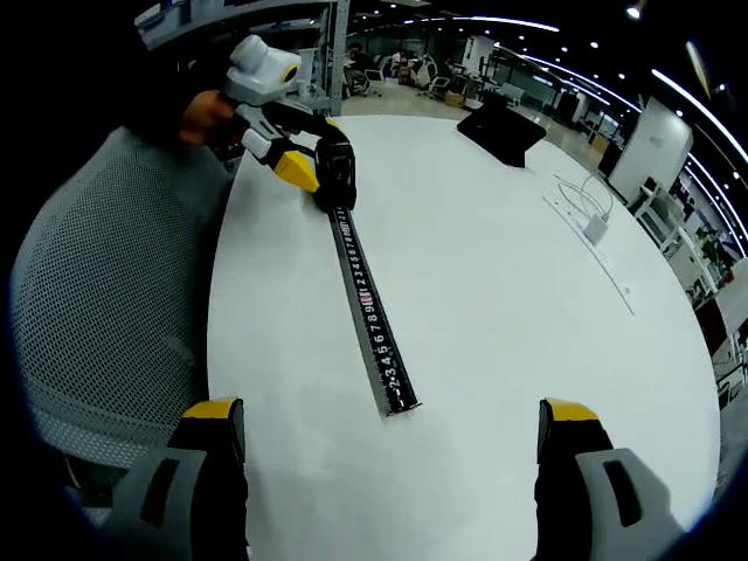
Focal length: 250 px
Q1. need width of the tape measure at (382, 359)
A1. approx. 2.6 cm

